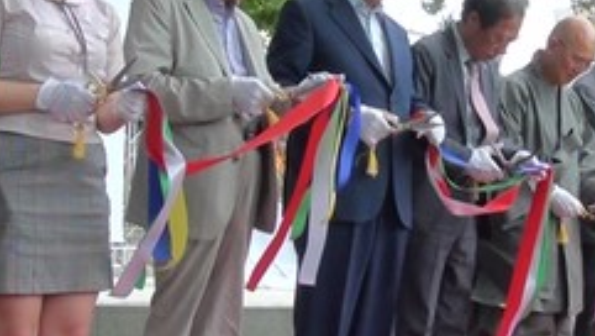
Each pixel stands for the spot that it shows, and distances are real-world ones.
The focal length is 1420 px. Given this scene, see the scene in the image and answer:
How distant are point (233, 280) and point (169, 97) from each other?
0.59 metres

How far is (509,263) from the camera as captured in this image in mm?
5383

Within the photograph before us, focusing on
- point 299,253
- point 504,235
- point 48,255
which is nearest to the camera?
point 48,255

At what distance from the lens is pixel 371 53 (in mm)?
4547

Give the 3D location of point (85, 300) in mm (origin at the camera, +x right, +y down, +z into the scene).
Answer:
(-533, 333, 3681)

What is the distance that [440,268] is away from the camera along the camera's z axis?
491 cm

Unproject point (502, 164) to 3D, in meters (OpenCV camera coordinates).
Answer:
(0.72, -0.01, 4.98)

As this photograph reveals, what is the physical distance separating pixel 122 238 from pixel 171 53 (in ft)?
22.4

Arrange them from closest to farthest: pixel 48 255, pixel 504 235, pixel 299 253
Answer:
pixel 48 255 → pixel 299 253 → pixel 504 235

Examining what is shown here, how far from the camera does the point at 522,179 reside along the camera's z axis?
4993 millimetres

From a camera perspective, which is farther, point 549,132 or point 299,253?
point 549,132

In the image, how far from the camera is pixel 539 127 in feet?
18.1

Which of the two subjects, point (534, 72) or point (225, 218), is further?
point (534, 72)

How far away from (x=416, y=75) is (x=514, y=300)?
88cm

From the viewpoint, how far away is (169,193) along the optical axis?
144 inches

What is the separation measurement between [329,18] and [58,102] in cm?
128

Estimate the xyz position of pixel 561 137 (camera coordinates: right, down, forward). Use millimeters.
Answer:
(1048, -121, 5566)

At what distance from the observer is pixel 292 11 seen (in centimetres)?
448

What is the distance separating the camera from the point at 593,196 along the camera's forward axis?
5528 millimetres

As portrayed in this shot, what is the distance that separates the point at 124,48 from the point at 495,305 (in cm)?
209

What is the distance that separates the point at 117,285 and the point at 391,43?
1.28 meters

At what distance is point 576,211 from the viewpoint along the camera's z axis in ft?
17.2
